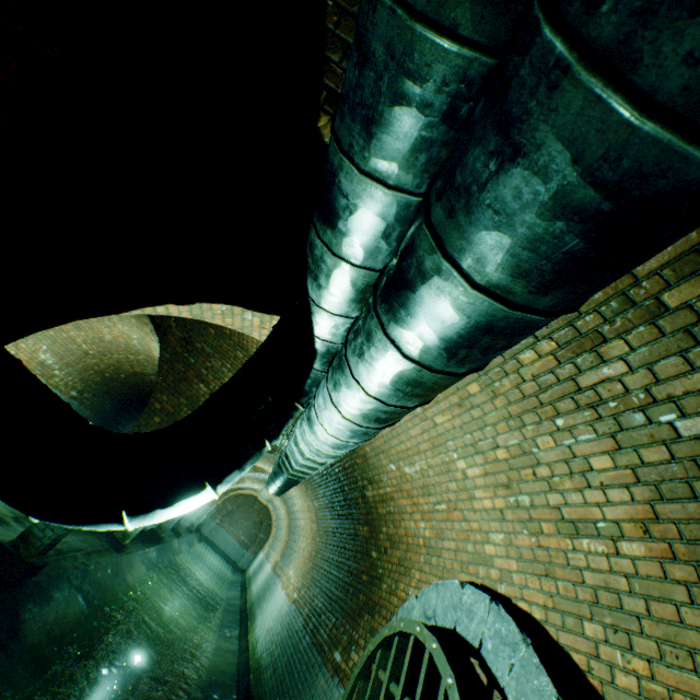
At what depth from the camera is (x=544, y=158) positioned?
28.4 inches

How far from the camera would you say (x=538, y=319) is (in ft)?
3.51

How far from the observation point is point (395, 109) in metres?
1.17

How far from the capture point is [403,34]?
3.34 feet

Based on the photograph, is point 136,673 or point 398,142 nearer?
point 398,142

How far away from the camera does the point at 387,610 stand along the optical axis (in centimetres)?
475

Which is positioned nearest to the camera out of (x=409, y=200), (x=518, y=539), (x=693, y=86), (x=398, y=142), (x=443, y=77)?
(x=693, y=86)

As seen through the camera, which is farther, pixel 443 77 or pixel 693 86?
pixel 443 77

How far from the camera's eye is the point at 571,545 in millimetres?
2332

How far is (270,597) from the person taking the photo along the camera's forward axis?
12.2 meters

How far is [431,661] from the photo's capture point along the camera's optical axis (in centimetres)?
271

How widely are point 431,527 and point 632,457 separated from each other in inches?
105

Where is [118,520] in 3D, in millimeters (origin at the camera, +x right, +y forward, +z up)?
(-1460, 2209, -1073)

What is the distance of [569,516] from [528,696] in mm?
1084

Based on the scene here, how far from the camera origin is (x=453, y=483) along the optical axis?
356 cm

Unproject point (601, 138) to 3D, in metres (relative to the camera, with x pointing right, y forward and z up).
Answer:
(0.46, 0.64, 0.39)

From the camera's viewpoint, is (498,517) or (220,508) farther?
(220,508)

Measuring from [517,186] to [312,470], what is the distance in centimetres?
421

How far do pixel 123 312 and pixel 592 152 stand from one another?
3.27m

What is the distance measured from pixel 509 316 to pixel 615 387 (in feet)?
4.33

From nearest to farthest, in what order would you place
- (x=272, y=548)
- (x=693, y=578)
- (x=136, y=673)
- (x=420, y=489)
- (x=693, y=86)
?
(x=693, y=86) → (x=693, y=578) → (x=420, y=489) → (x=136, y=673) → (x=272, y=548)

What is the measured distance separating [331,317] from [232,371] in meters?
4.35

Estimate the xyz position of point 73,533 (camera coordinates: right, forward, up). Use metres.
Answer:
(-7.21, 9.14, -4.78)
